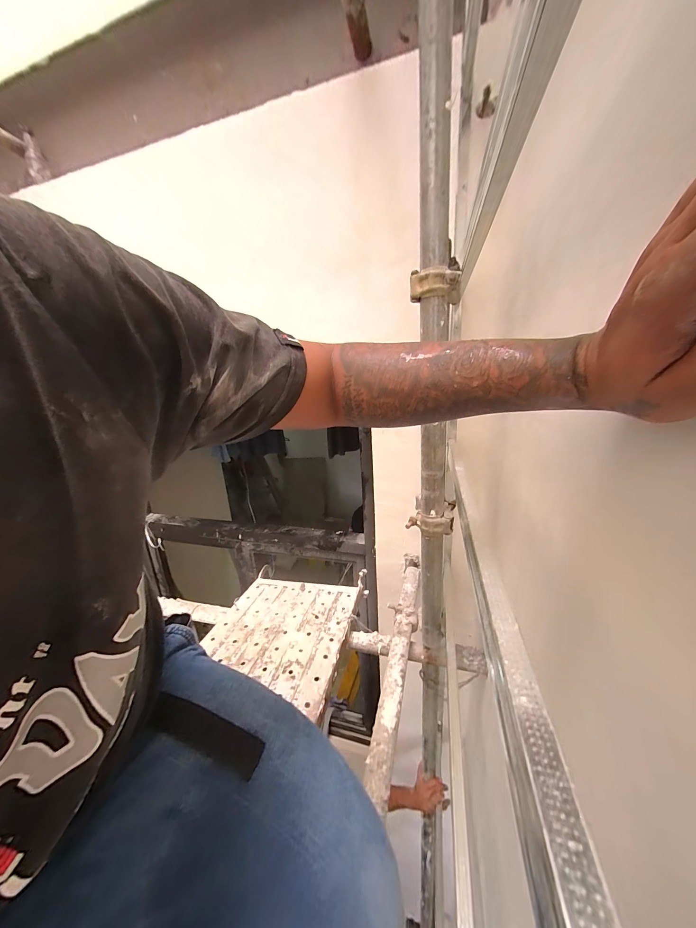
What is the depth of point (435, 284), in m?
0.509
